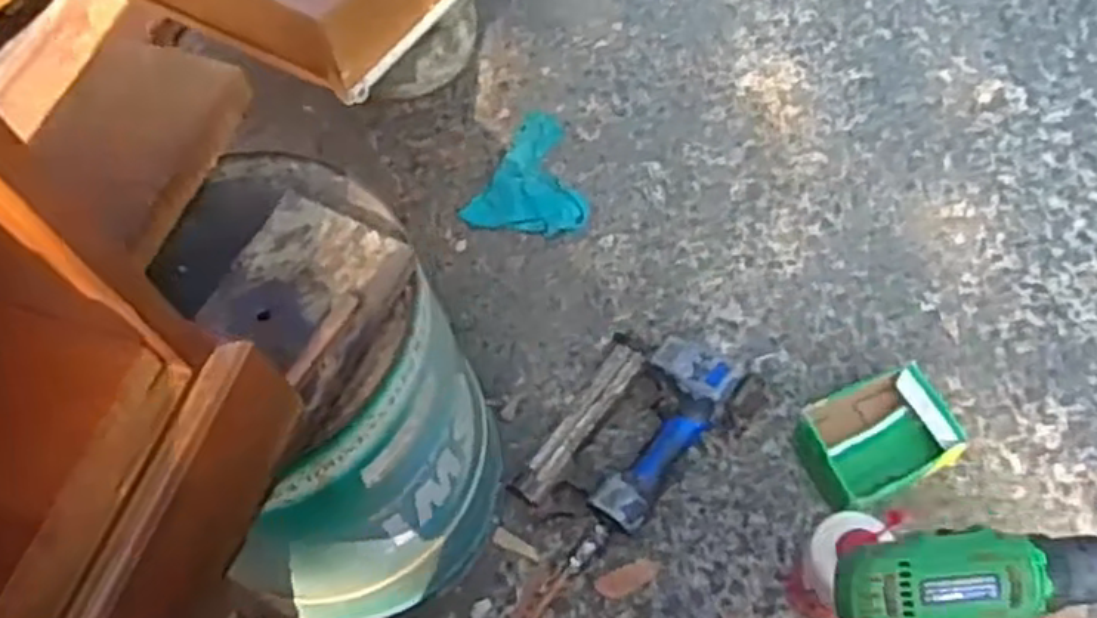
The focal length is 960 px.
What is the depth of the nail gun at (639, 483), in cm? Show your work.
Opposite edges: (510, 489), (766, 357)
Actual size ≈ 28.5 cm
Size in pixels = √((766 - 510)² + (489 - 357)²) = 288 px
Depth = focal length · actual size / size in pixels = 960 · 28.5 / 288 = 95.0 cm
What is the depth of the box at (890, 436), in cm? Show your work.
Opposite edges: (805, 473), (946, 402)
Actual size ≈ 15.4 cm
Size in pixels = √((946 - 805)² + (473 - 402)²) = 158 px
Depth = focal length · actual size / size in pixels = 960 · 15.4 / 158 = 93.6 cm
